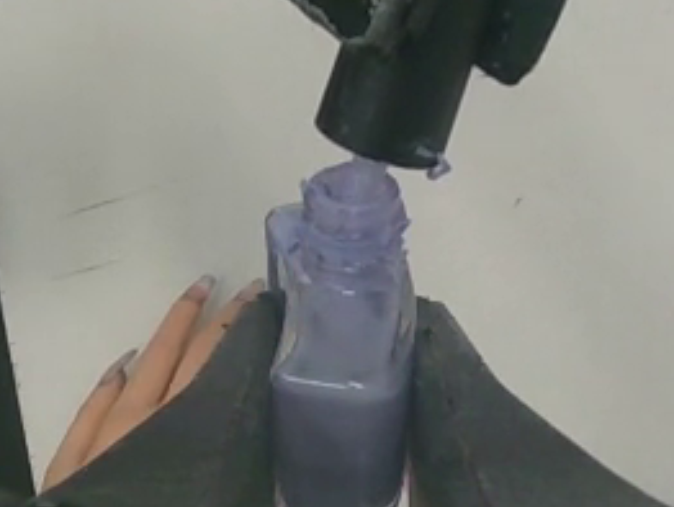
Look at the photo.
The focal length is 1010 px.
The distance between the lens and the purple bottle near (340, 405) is 11.8 cm.
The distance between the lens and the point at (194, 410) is 10.2 cm.
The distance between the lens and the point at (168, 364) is 46.2 cm.
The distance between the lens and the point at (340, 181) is 12.7 cm.
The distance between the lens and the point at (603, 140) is 56.1 cm.
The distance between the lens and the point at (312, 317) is 12.3 cm.
